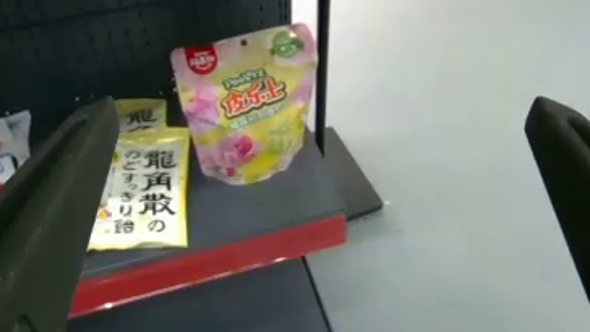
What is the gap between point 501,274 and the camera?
48.57 inches

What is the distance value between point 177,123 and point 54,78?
190 millimetres

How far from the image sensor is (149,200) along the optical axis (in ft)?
2.239

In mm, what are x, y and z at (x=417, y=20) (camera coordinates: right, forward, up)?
(425, 1835, 502)

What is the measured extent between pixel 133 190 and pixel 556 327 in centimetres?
94.9

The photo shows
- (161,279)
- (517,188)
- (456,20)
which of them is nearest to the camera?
(161,279)

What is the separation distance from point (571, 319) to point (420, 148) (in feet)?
1.765

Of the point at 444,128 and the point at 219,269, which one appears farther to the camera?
the point at 444,128

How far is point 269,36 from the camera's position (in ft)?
2.041

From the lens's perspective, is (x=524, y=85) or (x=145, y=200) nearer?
(x=145, y=200)

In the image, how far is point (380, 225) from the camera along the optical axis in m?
1.280

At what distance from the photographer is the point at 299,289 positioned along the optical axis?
1.093 metres

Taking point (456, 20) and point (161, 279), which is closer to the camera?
point (161, 279)

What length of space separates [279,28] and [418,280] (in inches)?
30.37

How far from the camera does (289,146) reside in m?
0.731

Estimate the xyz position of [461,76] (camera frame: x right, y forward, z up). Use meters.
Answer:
(0.522, 1.677, 0.278)

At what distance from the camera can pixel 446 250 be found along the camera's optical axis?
4.137ft

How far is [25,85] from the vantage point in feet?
2.497

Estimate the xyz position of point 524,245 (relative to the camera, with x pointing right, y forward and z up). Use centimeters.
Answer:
(54.2, 129.0, -18.7)

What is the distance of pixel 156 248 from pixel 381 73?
1.162 m

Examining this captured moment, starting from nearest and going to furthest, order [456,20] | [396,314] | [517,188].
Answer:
[396,314] → [517,188] → [456,20]

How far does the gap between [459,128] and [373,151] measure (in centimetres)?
27.6

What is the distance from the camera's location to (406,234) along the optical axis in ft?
4.188
